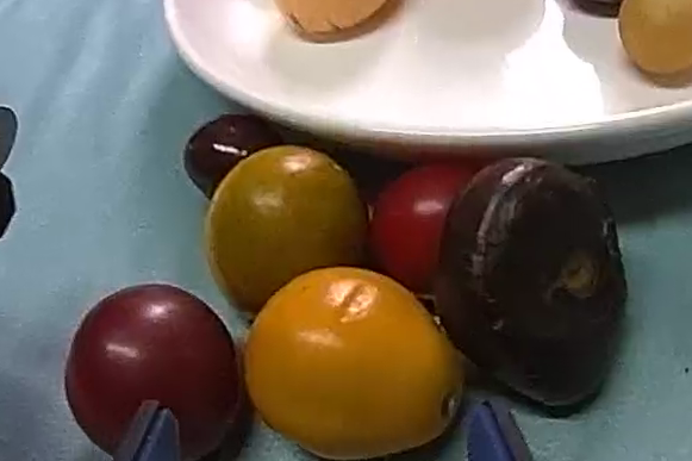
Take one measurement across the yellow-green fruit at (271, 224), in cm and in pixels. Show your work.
Real size: about 3.7 cm
Endpoints: (206, 254), (357, 186)
Apparent size = sqrt((357 - 206)^2 + (254 - 186)^2) = 166 px
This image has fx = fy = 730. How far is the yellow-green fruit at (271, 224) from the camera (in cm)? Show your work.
Distance from the camera = focal length * real size / apparent size = 730 * 3.7 / 166 = 16.3 cm
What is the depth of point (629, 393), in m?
0.142
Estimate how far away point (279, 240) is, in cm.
15.7
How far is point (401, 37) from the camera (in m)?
0.234
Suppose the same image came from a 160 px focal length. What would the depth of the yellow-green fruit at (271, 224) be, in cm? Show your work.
Distance from the camera = focal length * real size / apparent size = 160 * 3.7 / 166 = 3.6 cm
